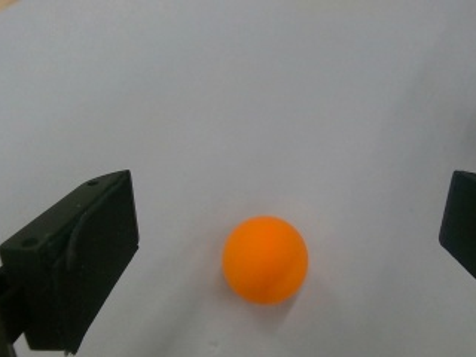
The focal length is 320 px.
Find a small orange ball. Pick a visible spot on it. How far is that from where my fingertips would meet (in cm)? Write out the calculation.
Where the fingertips would meet: at (283, 197), depth ≈ 11.2 cm
Small orange ball: at (264, 259), depth ≈ 13.7 cm
Ahead = object depth − fingertip depth = 13.7 − 11.2 = 2.5 cm
Right of the fingertips ≈ -0.6 cm
Down from the fingertips ≈ 2.8 cm
Straight-line distance = √(ahead² + right² + down²) = √(2.5² + (-0.6)² + 2.8²) = 3.8 cm
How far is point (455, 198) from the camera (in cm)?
8.8
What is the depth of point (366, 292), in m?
0.170
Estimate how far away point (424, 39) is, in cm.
27.5
